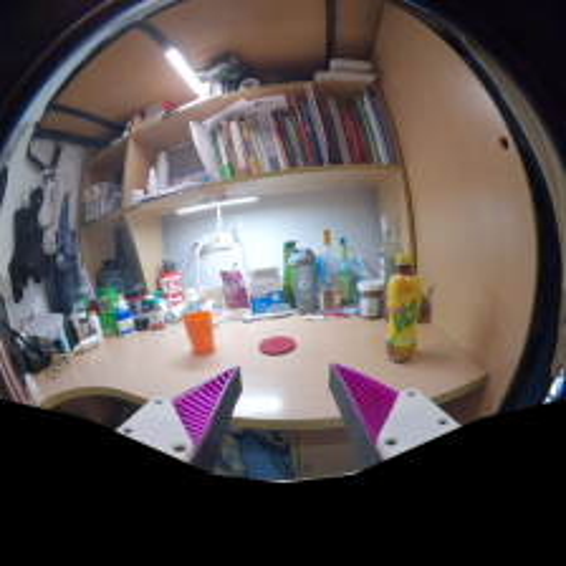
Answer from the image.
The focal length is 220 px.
Query: What is the distance between the camera and the light wooden desk at 279,380?
Result: roughly 384 millimetres
Query: what's the gap in depth from pixel 175,390 to the green bottle at 107,314
Result: roughly 283 millimetres
Query: Find the distance between pixel 443,269 and the camera.
Result: roughly 449 millimetres
